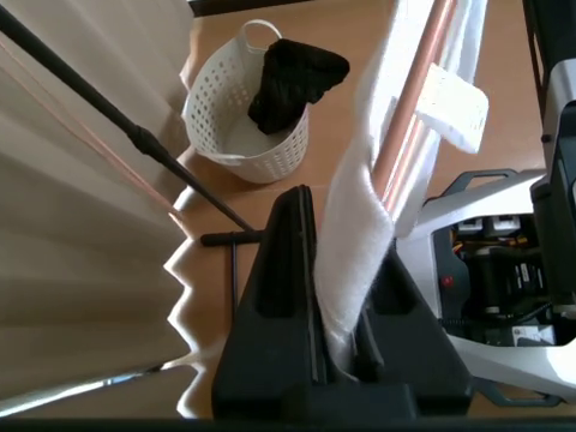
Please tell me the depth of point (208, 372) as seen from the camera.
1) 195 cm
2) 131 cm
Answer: 2
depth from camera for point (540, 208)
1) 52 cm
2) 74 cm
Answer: 1
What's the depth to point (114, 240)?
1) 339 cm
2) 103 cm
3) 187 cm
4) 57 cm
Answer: 2
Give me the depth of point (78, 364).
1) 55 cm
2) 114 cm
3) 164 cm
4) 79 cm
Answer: 4
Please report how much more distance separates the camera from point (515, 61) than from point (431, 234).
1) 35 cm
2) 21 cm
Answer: 1
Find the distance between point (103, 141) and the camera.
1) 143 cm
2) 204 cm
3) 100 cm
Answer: 3
